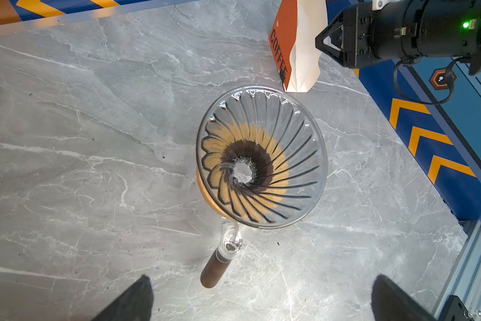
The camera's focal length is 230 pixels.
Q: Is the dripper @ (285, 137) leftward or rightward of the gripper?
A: right
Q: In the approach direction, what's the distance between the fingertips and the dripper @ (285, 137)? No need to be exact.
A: approximately 14 cm
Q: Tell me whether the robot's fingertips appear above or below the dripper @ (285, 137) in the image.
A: below
